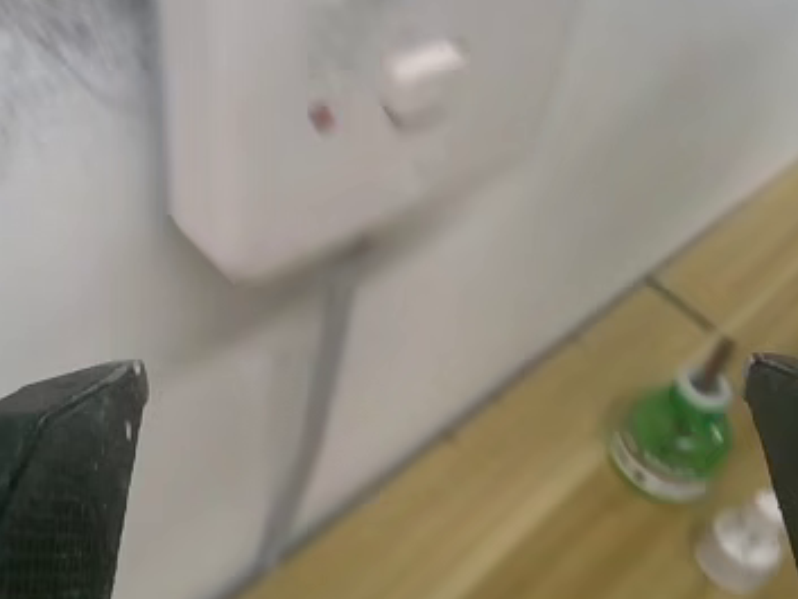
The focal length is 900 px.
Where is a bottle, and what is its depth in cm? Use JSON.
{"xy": [674, 437], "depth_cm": 35.9}
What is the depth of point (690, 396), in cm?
35.1
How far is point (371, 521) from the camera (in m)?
0.345
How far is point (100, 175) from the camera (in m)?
0.167
